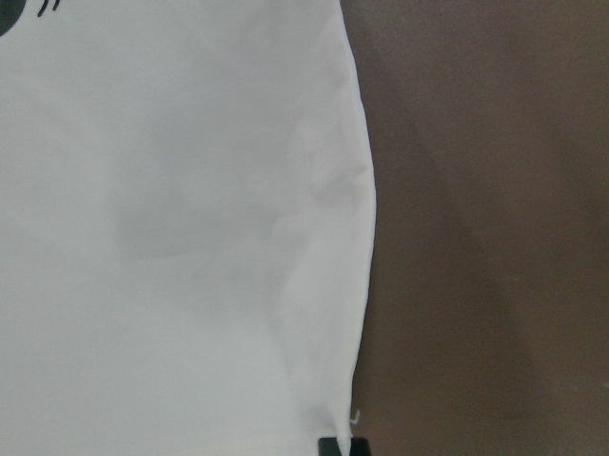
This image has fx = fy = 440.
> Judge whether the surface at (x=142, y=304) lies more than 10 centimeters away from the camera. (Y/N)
Y
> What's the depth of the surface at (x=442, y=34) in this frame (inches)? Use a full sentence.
The surface at (x=442, y=34) lies at roughly 8.3 inches from the camera.
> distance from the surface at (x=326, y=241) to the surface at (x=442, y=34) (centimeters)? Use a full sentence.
Taking depth into account, the surface at (x=326, y=241) and the surface at (x=442, y=34) are 11.4 centimeters apart.
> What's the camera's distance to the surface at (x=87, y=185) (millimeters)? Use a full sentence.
The surface at (x=87, y=185) has a depth from the camera of 235 millimeters.
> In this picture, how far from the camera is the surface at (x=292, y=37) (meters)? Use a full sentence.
The z-distance from the camera to the surface at (x=292, y=37) is 0.222 meters.
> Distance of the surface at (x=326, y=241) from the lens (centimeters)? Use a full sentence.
Relative to the camera, the surface at (x=326, y=241) sits at a depth of 21.2 centimeters.
